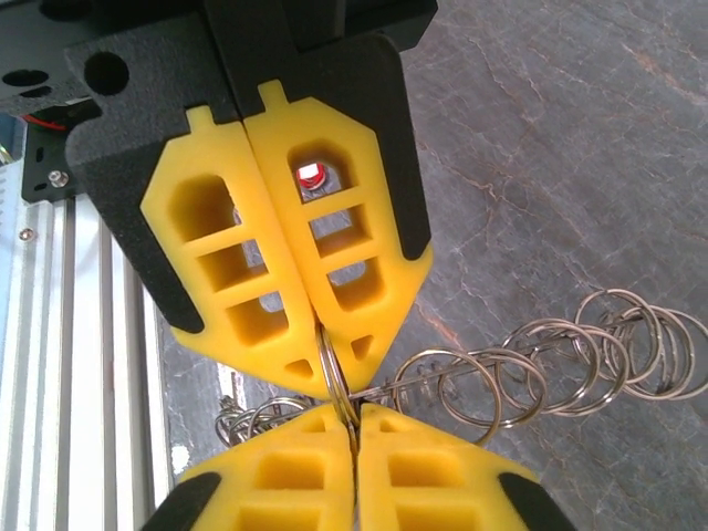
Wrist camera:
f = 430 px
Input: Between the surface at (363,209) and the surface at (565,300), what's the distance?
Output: Roughly 22.0 cm in a straight line.
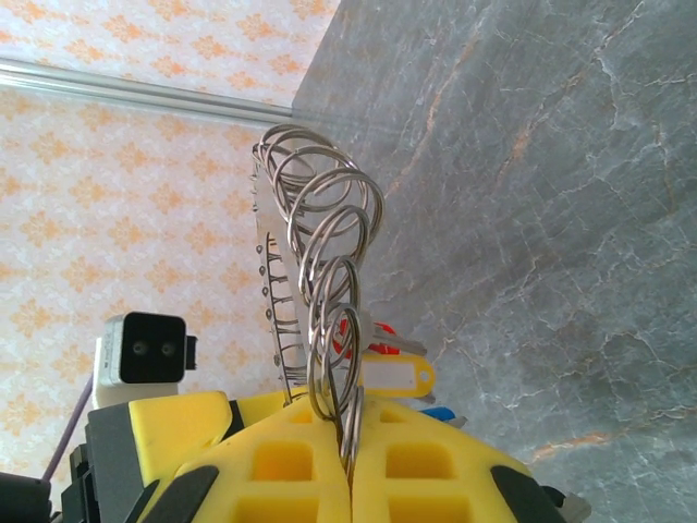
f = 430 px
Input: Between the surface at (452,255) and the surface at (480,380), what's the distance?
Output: Roughly 9.2 cm in a straight line.
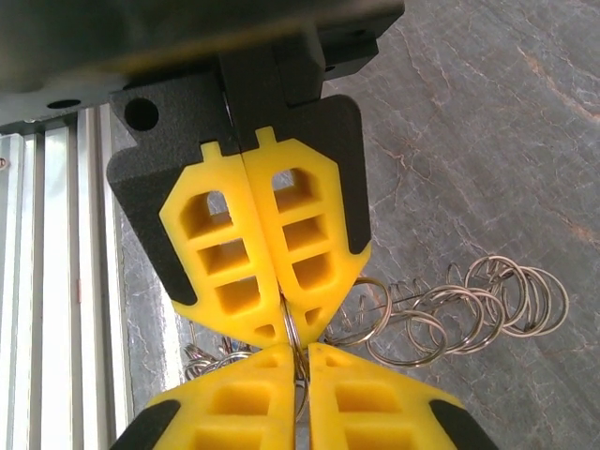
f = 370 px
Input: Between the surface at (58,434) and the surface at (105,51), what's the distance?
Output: Roughly 29.0 cm in a straight line.
